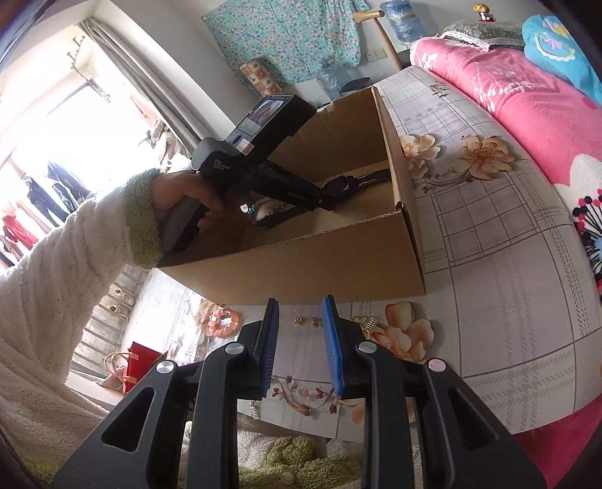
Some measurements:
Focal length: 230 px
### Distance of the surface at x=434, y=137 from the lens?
0.272 meters

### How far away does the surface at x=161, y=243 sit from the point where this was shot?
0.228 meters

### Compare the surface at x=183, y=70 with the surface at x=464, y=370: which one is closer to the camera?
the surface at x=464, y=370

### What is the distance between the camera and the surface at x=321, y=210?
0.323 meters

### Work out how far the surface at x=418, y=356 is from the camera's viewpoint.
0.154 meters

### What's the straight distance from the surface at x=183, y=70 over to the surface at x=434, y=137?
1.861 meters

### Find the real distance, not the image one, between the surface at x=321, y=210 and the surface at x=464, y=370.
0.265 meters

